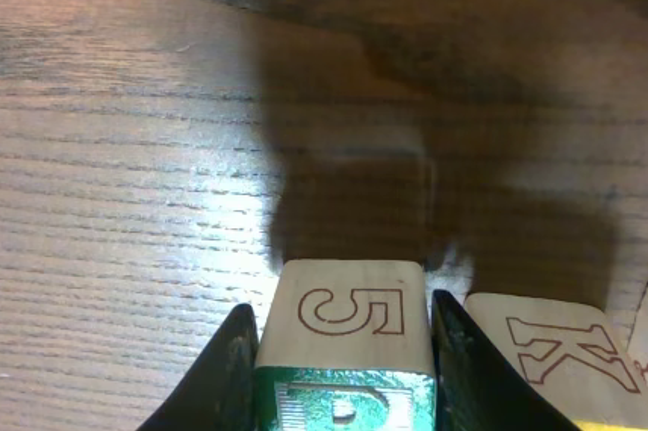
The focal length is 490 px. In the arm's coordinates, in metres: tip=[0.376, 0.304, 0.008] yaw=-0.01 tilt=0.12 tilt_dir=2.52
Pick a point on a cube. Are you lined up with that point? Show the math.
Cube: pixel (342, 366)
Spot straight below the gripper: (328, 342)
Error right in the image: about 0.004 m
Error up in the image: about 0.008 m (measured in the arm's xy plane; from this camera angle, the point appears below the landing spot)
Image right, in the arm's axes = (cos(yaw), sin(yaw)) = (cos(-0.01), sin(-0.01)) = (1.000, -0.010)
Image up, in the arm's axes = (-sin(yaw), cos(yaw)) = (0.010, 1.000)
Move = error right * image right + error up * image up = 0.004 * (1.000, -0.010) + 0.008 * (0.010, 1.000) = (0.004, 0.008) m
Target = tip + move = (0.376, 0.304) + (0.004, 0.008) = (0.380, 0.312) m
Length of the move = sqrt(0.004^2 + 0.008^2) = 0.009 m
Lined up (within 0.02 m)? 0.009 < 0.02, so yes
